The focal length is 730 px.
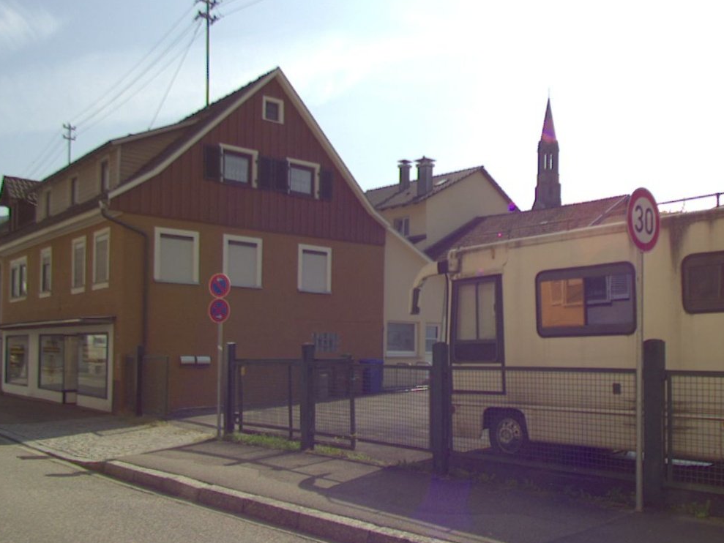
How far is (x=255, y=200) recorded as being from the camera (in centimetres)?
2165

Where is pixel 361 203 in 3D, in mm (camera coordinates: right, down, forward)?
(31, -2124, 23894)

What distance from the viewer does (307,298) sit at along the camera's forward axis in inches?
884

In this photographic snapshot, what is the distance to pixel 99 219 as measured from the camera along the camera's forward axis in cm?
2028

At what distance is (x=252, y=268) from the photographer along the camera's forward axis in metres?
21.4

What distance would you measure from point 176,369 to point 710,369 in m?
15.3

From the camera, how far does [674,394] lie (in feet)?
21.2

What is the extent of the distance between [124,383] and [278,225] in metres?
6.17

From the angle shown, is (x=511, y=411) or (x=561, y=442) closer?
(x=561, y=442)

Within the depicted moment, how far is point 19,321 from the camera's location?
2683 centimetres

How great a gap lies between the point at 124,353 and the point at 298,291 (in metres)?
5.38

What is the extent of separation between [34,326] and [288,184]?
851 cm

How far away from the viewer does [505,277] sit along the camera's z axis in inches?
372

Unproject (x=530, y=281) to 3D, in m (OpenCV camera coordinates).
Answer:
(2.15, 0.12, 9.15)

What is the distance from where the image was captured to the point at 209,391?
20375mm

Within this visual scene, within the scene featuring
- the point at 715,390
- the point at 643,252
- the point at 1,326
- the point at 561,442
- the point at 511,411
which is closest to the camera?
the point at 715,390

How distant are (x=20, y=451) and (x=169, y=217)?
792 cm

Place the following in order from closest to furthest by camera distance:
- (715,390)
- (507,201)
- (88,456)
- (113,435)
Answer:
(715,390)
(88,456)
(113,435)
(507,201)

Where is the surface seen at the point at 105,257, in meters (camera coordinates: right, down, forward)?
(-6.71, -0.30, 20.16)

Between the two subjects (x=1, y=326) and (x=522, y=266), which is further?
(x=1, y=326)

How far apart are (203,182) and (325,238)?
4.15m

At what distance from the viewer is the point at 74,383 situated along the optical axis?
22.8 metres

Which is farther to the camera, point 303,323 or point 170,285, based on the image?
point 303,323
